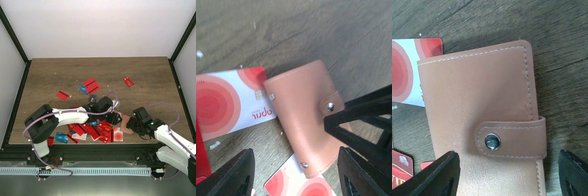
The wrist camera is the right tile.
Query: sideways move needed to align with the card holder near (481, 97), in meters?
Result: Left 0.016 m.
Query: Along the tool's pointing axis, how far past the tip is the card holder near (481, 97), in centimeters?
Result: 1.4 cm.
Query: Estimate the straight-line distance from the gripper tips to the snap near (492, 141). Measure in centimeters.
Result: 1.5 cm.
